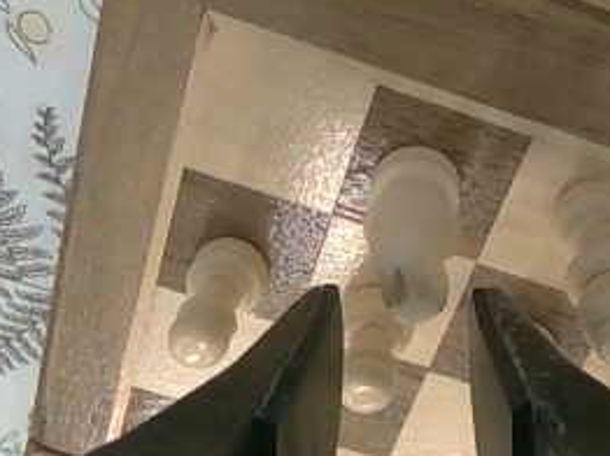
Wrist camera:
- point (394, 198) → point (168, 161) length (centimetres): 5
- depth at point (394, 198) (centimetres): 16
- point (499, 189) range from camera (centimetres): 17
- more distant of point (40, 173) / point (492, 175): point (40, 173)
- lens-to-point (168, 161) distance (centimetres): 18
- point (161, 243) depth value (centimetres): 19
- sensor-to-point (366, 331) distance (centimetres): 18
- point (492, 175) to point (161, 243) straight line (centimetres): 7
